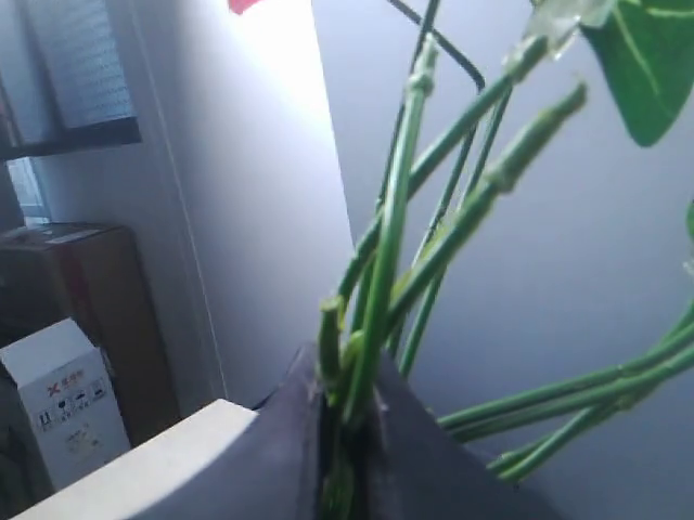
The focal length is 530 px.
Checking: how far is the cardboard box seen at (x=58, y=416) from my camera right now? Tell me briefly.
It's roughly 1.44 m from the lens.
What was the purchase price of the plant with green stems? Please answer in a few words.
The photo cannot tell.
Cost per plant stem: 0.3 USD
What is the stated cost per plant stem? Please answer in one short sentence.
The stated cost per plant stem is 0.3 USD.
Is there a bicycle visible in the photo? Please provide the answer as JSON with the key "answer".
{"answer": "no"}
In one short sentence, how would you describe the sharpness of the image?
The image is somewhat soft and blurry.
